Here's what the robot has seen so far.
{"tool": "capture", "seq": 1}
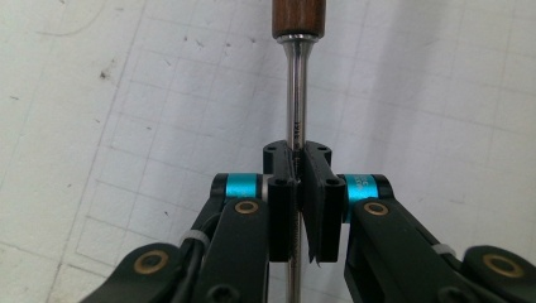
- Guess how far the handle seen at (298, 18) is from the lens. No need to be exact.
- About 0.09 m
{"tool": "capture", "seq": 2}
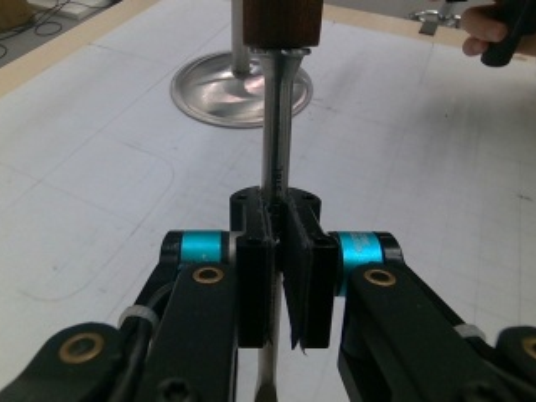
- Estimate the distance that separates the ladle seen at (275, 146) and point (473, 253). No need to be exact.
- About 0.22 m
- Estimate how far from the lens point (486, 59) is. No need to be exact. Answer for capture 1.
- About 0.14 m
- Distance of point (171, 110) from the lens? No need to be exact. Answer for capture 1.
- About 0.15 m
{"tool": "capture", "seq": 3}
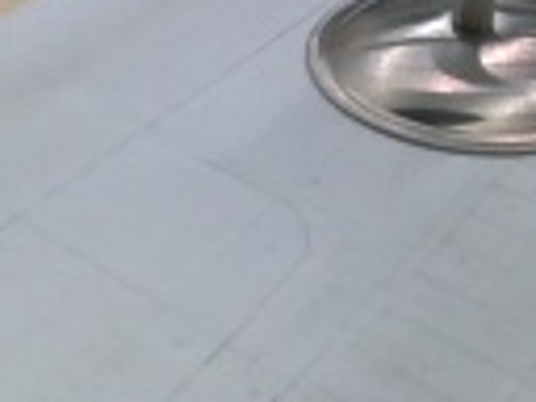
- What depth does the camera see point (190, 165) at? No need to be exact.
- About 0.37 m
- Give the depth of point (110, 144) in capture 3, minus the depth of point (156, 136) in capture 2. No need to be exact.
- 0.05 m
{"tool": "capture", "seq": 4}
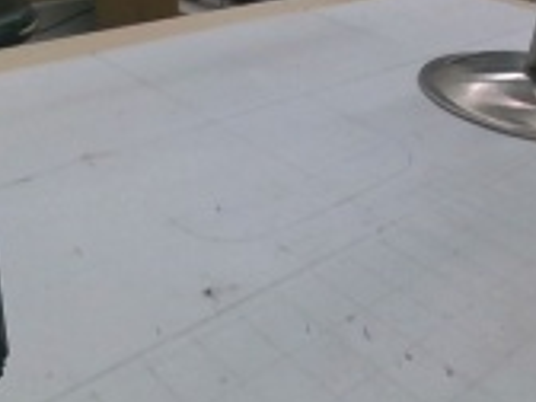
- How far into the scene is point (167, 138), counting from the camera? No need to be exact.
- About 0.36 m
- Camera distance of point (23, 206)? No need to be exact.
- About 0.30 m
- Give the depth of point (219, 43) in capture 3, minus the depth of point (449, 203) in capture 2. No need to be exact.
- 0.15 m
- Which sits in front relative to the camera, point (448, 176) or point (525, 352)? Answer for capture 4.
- Point (525, 352)
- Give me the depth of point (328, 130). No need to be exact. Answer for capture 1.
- About 0.14 m
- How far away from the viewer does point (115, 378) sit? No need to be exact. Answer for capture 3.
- About 0.28 m
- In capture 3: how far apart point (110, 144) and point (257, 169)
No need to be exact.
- About 0.06 m
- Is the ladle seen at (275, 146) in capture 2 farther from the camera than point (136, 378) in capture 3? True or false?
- False
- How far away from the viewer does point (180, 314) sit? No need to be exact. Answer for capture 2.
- About 0.06 m
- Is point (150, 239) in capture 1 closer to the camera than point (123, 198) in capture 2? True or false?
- True
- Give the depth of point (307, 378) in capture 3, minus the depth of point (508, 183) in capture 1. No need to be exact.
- 0.16 m
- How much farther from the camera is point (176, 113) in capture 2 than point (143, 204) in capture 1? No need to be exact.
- 0.20 m
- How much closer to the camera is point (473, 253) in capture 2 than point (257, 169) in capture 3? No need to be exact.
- 0.10 m
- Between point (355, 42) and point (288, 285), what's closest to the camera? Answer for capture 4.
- Point (288, 285)
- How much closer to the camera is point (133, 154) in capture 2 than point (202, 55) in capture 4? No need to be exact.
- 0.17 m
